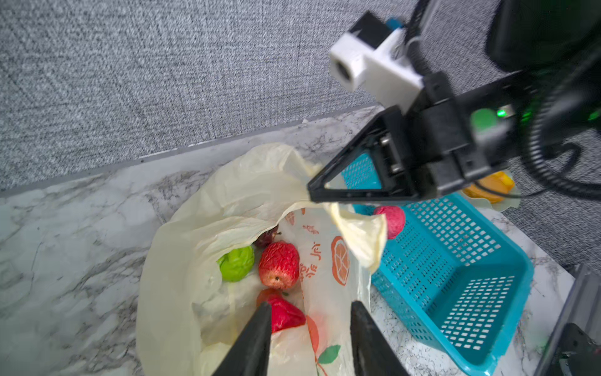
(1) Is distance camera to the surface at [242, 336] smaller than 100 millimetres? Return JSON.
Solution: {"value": true}
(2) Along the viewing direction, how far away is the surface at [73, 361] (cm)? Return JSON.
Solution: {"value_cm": 26.2}
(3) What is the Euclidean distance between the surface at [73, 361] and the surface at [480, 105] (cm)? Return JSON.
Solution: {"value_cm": 49.0}
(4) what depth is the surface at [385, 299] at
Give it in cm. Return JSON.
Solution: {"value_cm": 37.3}
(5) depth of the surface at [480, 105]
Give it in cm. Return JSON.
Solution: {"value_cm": 13.2}
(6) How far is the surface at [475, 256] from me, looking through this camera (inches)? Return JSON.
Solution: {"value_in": 16.7}
